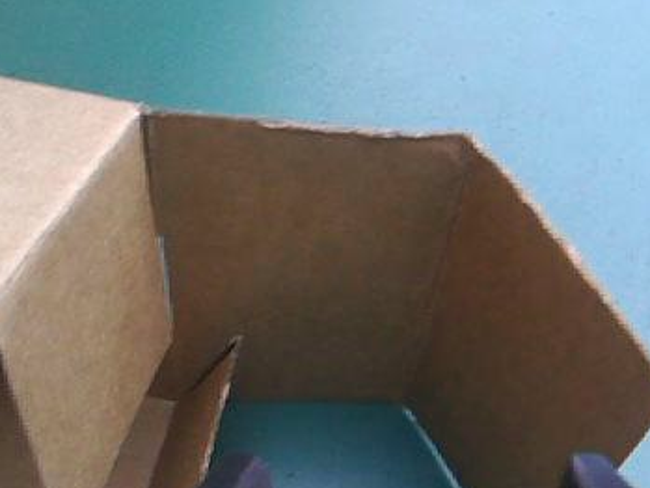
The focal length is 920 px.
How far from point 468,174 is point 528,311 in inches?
2.07

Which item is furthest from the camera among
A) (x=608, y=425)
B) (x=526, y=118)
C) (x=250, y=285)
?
(x=526, y=118)

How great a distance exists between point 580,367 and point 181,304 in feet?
0.516

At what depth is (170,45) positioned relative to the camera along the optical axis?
1.799ft

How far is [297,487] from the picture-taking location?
403 mm

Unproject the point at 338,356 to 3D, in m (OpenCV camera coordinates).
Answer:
(0.006, 0.049, 0.398)

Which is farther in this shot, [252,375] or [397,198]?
[252,375]

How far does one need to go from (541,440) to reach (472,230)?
0.083 metres

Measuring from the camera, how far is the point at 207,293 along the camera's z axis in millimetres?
362

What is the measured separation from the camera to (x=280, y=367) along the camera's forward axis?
15.93 inches

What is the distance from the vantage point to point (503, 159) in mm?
520

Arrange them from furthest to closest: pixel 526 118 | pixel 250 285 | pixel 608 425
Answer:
pixel 526 118
pixel 250 285
pixel 608 425

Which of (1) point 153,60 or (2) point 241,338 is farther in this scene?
(1) point 153,60

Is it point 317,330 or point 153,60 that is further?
point 153,60

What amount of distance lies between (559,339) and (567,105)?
0.277 metres

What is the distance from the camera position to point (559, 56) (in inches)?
22.52

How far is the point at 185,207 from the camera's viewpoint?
32.6 centimetres

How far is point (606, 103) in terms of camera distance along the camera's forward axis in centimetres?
55.3

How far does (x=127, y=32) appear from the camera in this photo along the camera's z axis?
0.551m

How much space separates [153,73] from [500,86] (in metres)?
0.202

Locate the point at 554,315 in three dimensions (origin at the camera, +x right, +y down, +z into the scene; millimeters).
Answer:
(77, 24, 305)

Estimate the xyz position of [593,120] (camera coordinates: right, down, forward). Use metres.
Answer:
(0.161, -0.074, 0.544)
